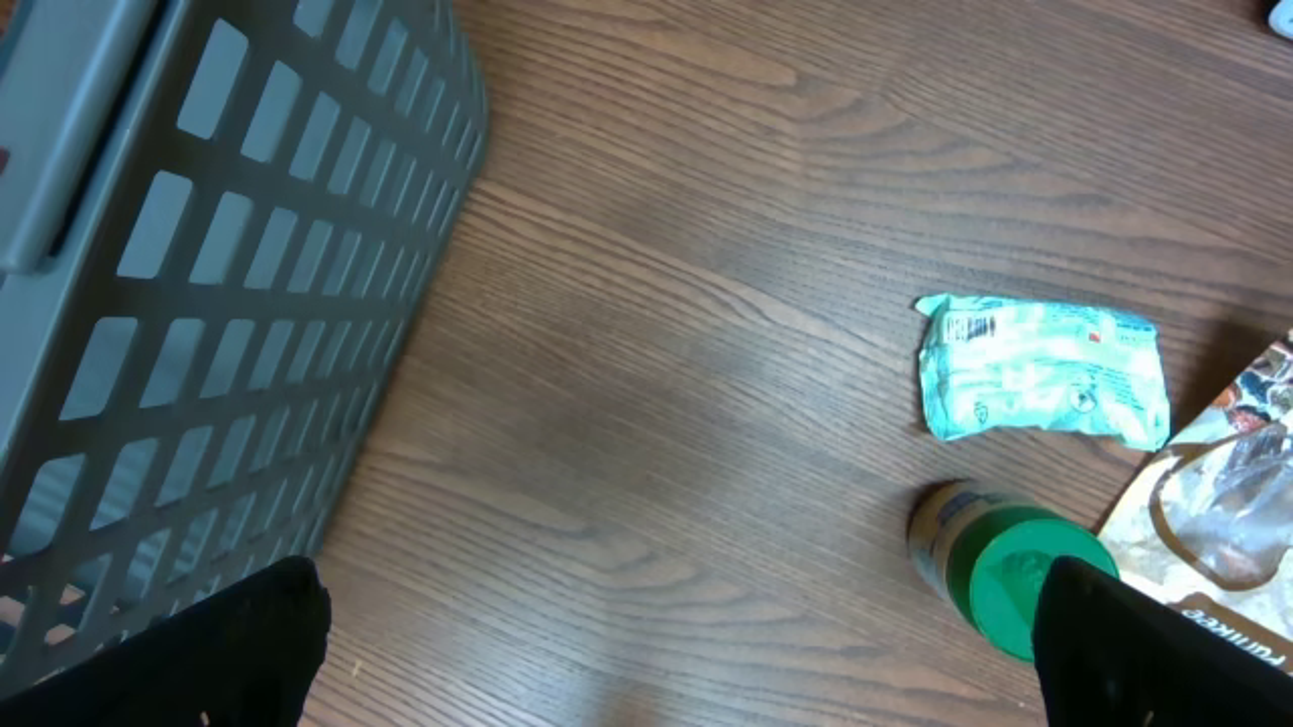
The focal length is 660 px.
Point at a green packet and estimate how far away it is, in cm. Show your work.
Pixel: (1031, 362)
Edges: (1039, 428), (1045, 302)
Size in the image = sqrt((1045 - 1039)^2 + (428 - 302)^2) = 126 px
Real size: about 6.6 cm
Depth = focal length * real size / size in the image = 660 * 6.6 / 126 = 34.6 cm
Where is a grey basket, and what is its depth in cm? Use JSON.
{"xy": [209, 309], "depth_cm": 18.0}
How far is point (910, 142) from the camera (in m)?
0.37
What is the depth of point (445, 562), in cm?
39.5
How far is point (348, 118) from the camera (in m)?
0.21
